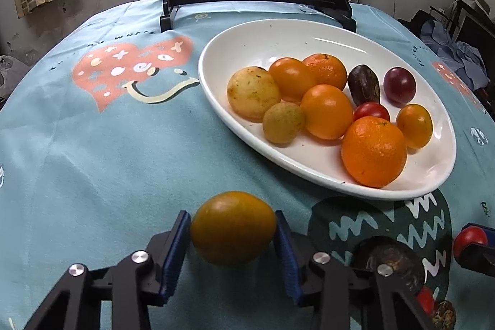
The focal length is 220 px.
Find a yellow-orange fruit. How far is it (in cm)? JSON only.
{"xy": [232, 228], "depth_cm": 9.2}
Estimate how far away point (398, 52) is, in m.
0.276
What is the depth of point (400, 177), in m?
0.127
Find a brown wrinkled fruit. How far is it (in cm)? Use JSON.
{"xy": [363, 84], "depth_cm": 15.1}
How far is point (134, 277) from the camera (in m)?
0.064
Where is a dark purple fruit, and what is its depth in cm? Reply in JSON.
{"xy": [398, 81], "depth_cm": 16.3}
